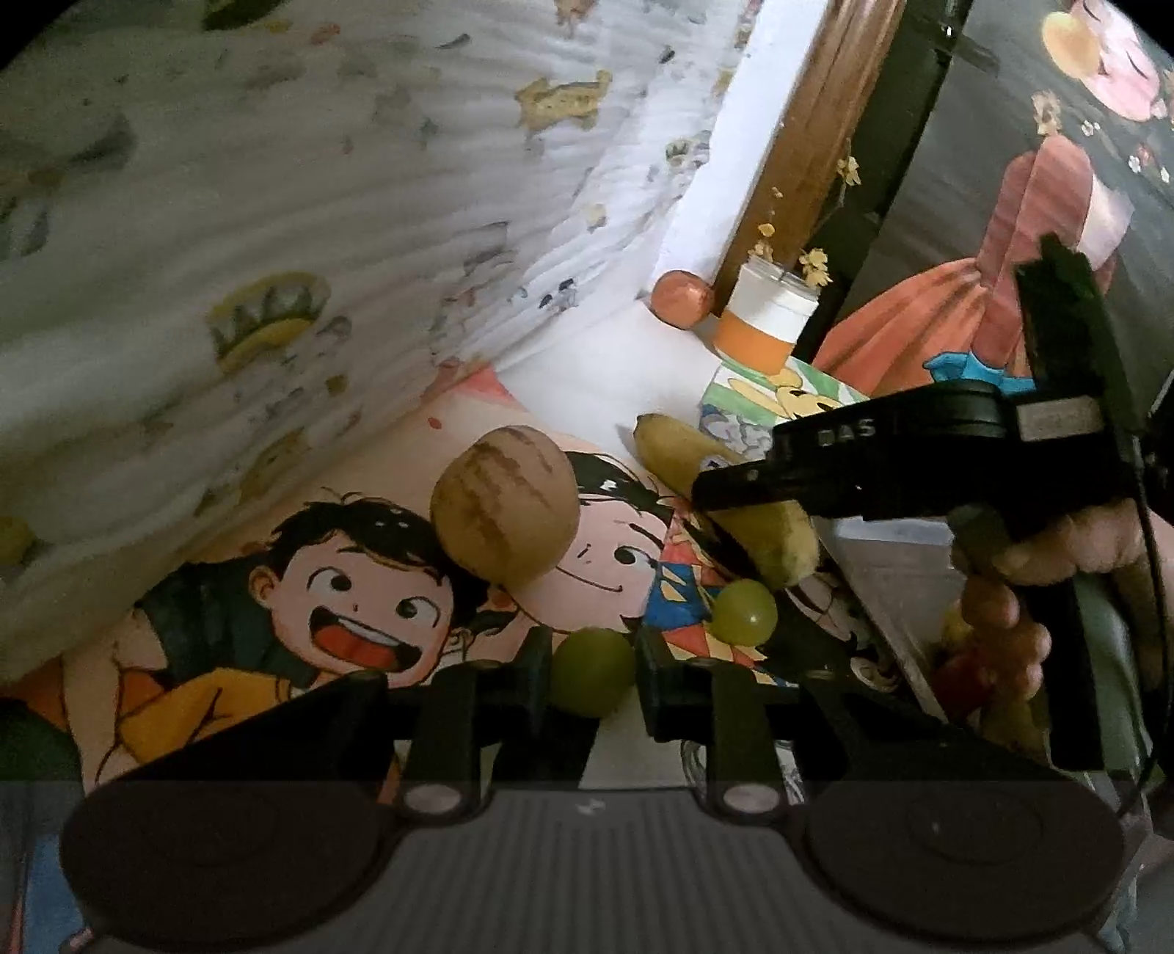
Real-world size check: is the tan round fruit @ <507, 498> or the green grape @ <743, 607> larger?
the tan round fruit

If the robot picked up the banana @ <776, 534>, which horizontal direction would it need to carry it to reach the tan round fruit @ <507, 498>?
left

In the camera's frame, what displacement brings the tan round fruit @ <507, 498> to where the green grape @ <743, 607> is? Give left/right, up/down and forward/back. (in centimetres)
right: 8.3 cm, down: 4.1 cm and forward: 3.8 cm

